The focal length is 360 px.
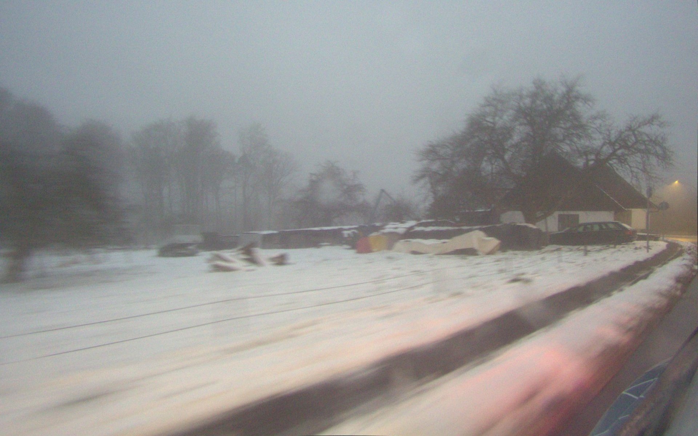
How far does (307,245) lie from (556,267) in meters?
22.1

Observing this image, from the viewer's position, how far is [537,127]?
20.7 m

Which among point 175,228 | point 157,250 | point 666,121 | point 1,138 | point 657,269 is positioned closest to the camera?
point 657,269

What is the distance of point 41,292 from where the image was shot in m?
9.27

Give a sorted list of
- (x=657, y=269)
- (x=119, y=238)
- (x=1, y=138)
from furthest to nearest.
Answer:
(x=119, y=238), (x=1, y=138), (x=657, y=269)

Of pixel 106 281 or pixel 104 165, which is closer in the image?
pixel 106 281

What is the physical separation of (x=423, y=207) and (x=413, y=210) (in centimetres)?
290

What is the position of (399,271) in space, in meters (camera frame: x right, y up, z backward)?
(1.57, -1.56, -10.23)

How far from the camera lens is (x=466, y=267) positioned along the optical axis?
10150mm

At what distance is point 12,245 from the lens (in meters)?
10.8

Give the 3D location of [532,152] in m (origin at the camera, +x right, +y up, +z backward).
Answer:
(10.96, 3.42, -21.05)

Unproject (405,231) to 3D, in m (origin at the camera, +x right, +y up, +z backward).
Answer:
(4.14, -1.18, -24.55)

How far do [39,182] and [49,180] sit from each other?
19.0 inches

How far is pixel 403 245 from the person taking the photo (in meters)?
20.0

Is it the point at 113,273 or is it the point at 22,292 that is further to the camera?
the point at 113,273

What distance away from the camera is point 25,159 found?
39.5 feet

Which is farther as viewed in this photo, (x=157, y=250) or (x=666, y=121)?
(x=157, y=250)

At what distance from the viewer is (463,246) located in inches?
690

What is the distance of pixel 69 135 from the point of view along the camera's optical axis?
1286 centimetres

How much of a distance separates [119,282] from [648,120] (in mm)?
24785

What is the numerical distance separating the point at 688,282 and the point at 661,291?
2610 millimetres

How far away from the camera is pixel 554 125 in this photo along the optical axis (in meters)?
19.9

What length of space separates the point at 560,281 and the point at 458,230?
48.1 feet
